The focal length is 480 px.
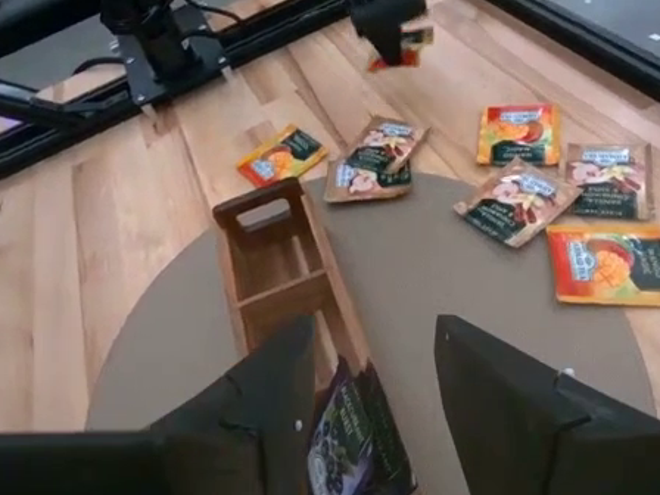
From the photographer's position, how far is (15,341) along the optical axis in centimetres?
41.7

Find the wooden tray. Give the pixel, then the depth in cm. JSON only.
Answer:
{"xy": [273, 265], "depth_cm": 38.5}

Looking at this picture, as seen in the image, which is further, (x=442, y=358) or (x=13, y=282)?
(x=13, y=282)

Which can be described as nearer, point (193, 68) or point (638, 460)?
point (638, 460)

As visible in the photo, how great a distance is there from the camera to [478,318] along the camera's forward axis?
322 millimetres

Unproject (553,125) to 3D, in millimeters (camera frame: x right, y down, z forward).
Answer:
(193, -105, 409)

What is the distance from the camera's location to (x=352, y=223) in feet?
1.32

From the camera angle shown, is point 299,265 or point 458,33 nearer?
point 299,265

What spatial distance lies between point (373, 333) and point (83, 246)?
1.021ft

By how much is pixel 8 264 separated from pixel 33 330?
0.355 ft

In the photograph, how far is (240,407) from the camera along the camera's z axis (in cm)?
6.3

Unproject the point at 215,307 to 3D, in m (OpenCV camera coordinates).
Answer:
(-0.092, 0.048, 0.384)

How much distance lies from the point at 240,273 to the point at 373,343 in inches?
4.50

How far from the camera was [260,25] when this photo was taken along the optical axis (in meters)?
0.63

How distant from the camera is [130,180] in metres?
0.52

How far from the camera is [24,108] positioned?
1.772 ft

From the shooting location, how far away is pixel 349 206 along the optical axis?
16.32 inches
